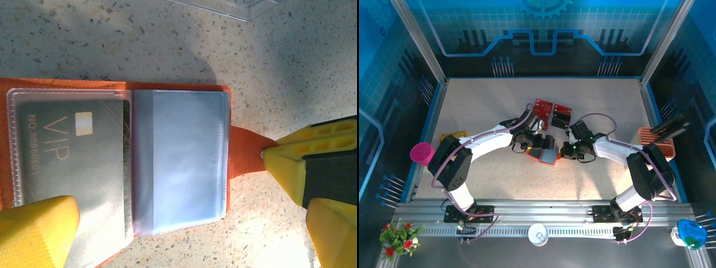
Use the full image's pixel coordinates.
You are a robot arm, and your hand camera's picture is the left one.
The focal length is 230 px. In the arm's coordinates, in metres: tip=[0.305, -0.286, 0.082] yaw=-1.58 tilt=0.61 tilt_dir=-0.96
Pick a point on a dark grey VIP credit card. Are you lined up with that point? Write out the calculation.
Dark grey VIP credit card: pixel (70, 152)
Going straight down, the gripper lands at: (147, 169)
Error right in the image ≈ -0.041 m
Error up in the image ≈ 0.019 m
Image right, in the arm's axes = (cos(yaw), sin(yaw)) = (cos(-1.58), sin(-1.58)) = (-0.009, -1.000)
Image up, in the arm's axes = (-sin(yaw), cos(yaw)) = (1.000, -0.009)
Move = error right × image right + error up × image up = -0.041 × (-0.009, -1.000) + 0.019 × (1.000, -0.009) = (0.019, 0.041) m
Goal = tip + move = (0.305, -0.286) + (0.019, 0.041) = (0.324, -0.245) m
Distance to move = √(0.019² + 0.041²) = 0.045 m
Lined up (within 0.02 m)? 0.045 ≥ 0.02, so no
